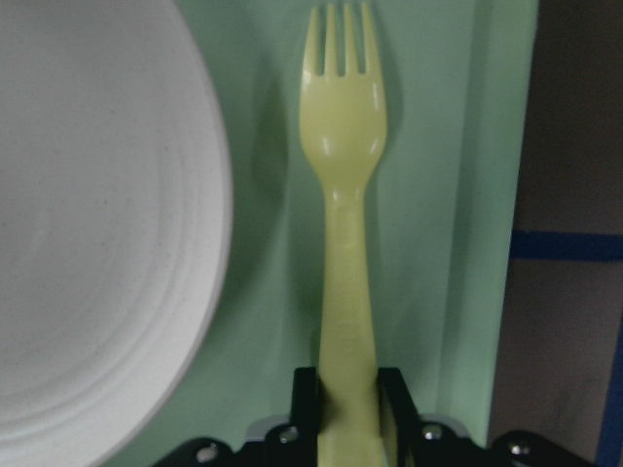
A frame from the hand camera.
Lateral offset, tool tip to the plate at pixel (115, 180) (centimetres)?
Left: 7.6 centimetres
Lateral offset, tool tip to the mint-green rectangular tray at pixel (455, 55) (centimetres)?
Right: 3.3 centimetres
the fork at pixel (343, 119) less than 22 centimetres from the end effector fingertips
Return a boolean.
True
